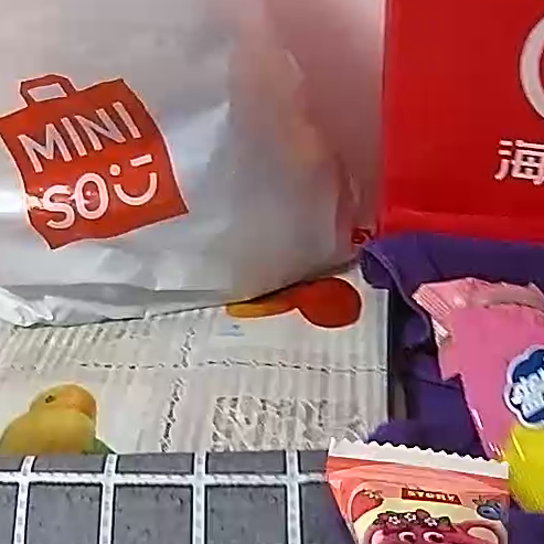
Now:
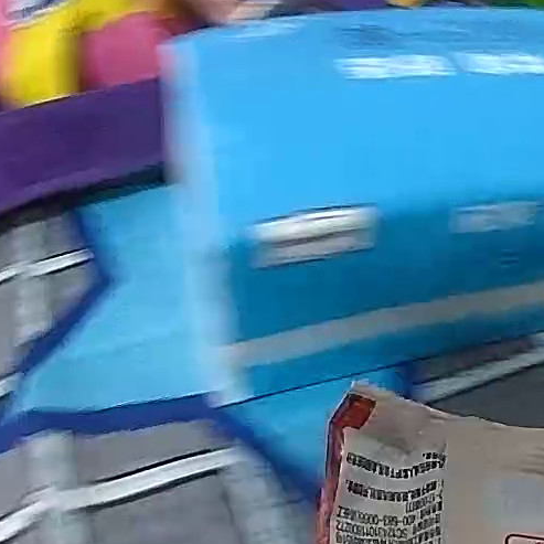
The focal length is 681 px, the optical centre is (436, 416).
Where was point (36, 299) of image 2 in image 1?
out of view
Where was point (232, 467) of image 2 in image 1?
out of view
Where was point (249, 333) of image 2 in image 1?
out of view
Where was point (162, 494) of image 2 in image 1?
out of view
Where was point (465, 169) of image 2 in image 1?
out of view
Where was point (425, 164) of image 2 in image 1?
out of view
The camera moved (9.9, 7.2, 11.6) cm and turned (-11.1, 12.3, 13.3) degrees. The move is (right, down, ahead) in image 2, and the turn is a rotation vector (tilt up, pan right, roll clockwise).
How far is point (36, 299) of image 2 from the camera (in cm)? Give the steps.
Same point in image 1: out of view, so can't triangulate
Estimated depth ≈ 16.3 cm
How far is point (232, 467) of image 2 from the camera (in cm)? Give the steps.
Same point in image 1: out of view, so can't triangulate
Estimated depth ≈ 14.7 cm
